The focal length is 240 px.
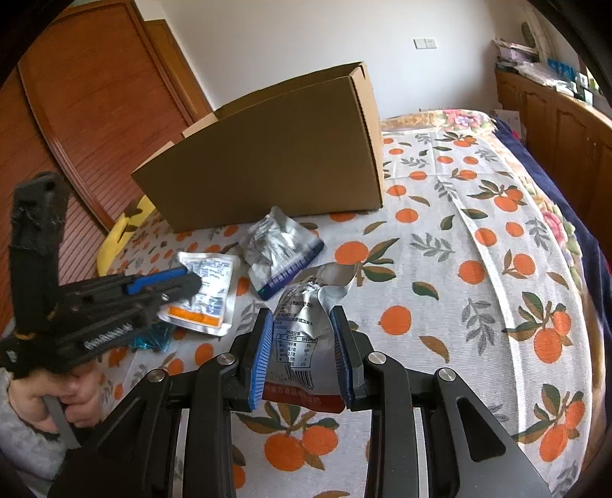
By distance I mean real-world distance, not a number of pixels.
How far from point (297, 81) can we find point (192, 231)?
0.294 meters

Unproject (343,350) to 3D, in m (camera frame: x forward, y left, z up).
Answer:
(0.084, -0.017, -0.037)

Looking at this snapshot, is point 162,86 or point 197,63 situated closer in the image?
point 162,86

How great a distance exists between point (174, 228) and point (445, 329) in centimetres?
36.5

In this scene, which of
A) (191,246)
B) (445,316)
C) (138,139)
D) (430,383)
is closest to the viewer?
(430,383)

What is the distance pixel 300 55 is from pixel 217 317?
2014 millimetres

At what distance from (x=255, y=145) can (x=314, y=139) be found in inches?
2.06

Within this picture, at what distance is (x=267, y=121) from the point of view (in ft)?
0.541

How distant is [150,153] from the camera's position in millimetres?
825

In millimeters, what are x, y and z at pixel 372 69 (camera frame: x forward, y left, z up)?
(1345, -564, 1417)

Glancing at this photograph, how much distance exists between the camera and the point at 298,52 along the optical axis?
1.353 m

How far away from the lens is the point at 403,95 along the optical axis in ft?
4.701

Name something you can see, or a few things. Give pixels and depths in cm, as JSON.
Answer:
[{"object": "box", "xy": [275, 161], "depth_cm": 19.5}, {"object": "red-edged packet", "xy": [302, 337], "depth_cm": 10.3}, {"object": "orange-print tablecloth", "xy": [478, 268], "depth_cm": 13.2}, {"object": "orange-print cloth", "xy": [478, 237], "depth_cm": 14.7}]

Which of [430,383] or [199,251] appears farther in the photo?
[199,251]

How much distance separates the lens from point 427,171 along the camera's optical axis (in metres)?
0.223

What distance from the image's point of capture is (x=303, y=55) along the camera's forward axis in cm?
137.0

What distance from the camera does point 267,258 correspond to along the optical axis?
0.193 meters

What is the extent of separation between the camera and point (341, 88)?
132mm
